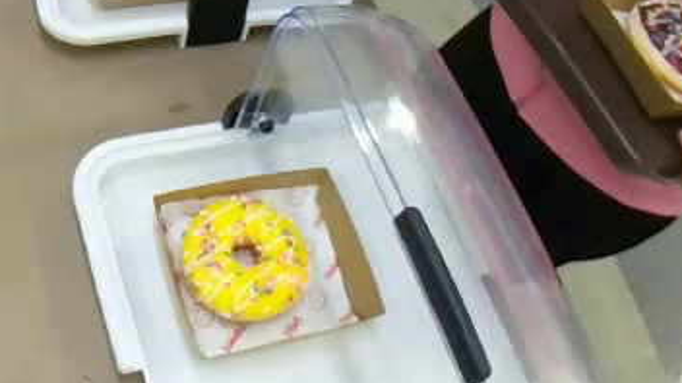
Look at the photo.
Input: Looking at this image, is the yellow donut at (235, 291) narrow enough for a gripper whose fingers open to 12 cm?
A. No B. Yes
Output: B
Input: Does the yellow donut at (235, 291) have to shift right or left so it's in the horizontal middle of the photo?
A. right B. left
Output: A
